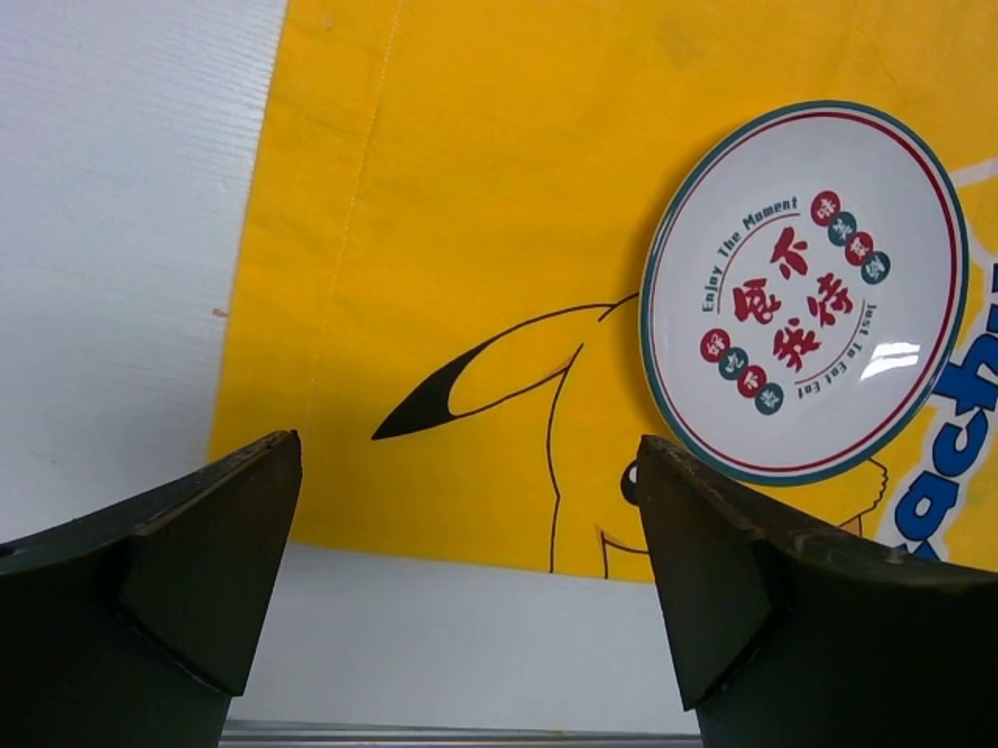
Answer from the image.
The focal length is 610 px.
(1) How far away along the pointing direction is the plate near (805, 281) from the gripper fingertips in centimeters? Answer in a sentence.
Solution: For the fingertips to be even with the plate, the arm must advance 17 centimeters.
(2) Do I correct left or right to get aligned with the plate? Tell me briefly.
Solution: The plate is positioned to the gripper's right.
(3) how far is the yellow cloth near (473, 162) away from the gripper tips
I need it in centimeters. Answer in a sentence.
Solution: The Euclidean distance from the gripper fingertips to the yellow cloth is 17 centimeters.
